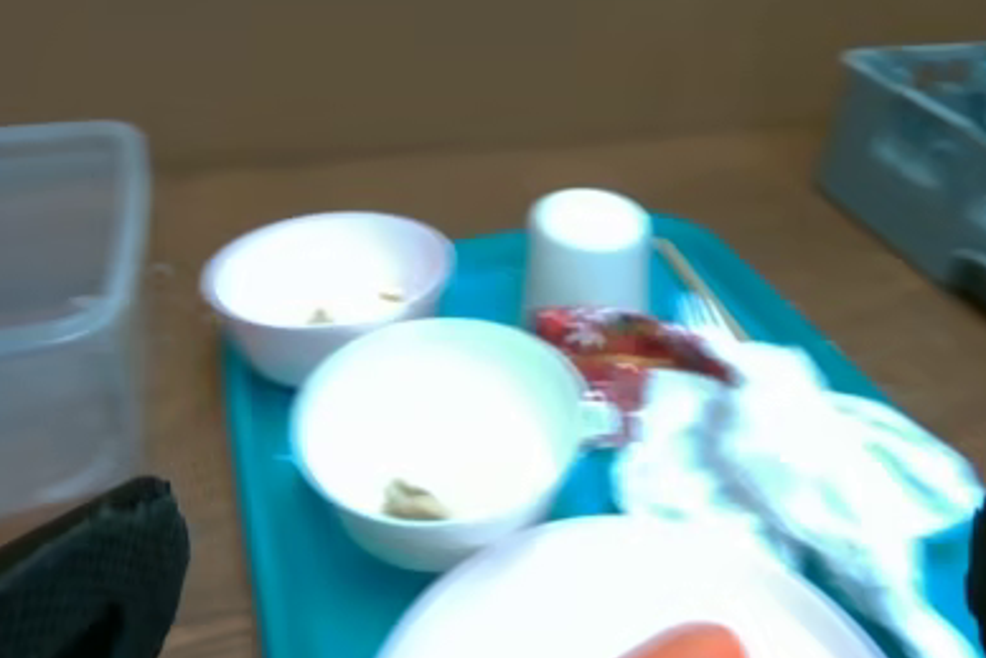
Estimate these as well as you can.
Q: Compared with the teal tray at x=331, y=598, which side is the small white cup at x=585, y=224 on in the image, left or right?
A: right
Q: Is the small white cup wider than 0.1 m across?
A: No
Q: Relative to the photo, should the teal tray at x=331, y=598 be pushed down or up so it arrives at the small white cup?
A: up
